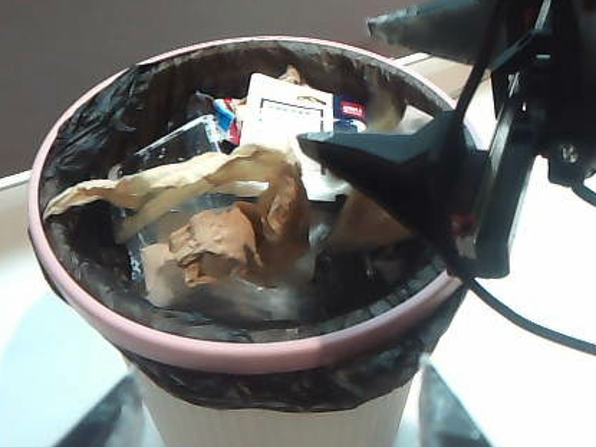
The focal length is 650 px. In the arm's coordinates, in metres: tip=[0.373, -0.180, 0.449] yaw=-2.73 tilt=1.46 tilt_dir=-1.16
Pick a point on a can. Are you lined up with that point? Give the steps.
Can: pixel (85, 288)
Going straight down, the gripper lands: below the picture
Offset right in the picture: about -0.105 m
Offset up in the picture: about 0.144 m
Picture right, in the arm's axes = (cos(yaw), sin(yaw)) = (cos(-2.73), sin(-2.73)) = (-0.916, -0.400)
Picture up, in the arm's axes = (-sin(yaw), cos(yaw)) = (0.400, -0.916)
Move = offset right * picture right + offset up * picture up = -0.105 * (-0.916, -0.400) + 0.144 * (0.400, -0.916) = (0.154, -0.090) m
Goal = tip + move = (0.373, -0.180) + (0.154, -0.090) = (0.527, -0.270) m
Length of the move = sqrt(0.154^2 + (-0.090)^2) = 0.178 m
Lined up (within 0.02 m)? 0.178 >= 0.02, so no
